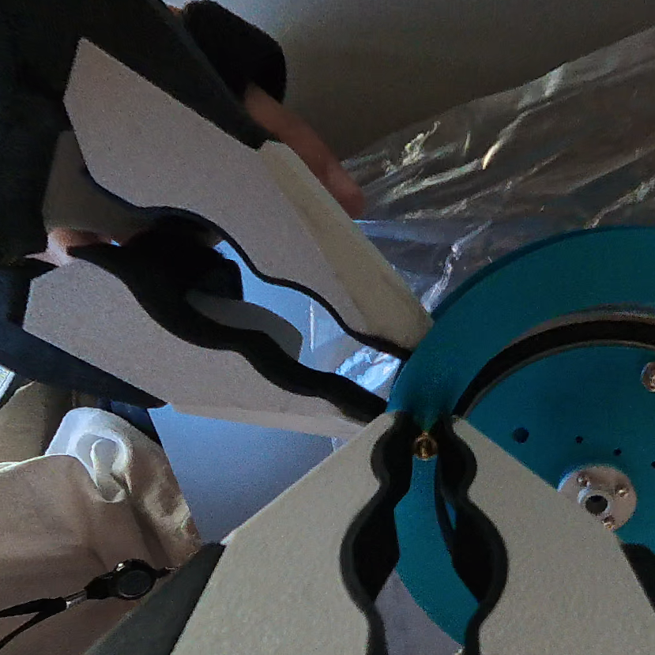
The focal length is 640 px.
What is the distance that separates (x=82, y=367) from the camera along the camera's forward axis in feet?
0.577

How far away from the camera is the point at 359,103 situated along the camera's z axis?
0.774 feet

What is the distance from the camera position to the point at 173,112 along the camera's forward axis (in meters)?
0.155

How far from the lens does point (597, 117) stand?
18.4cm

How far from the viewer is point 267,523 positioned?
0.321 ft

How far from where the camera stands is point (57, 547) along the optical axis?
1.451 ft

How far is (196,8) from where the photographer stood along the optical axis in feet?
0.643
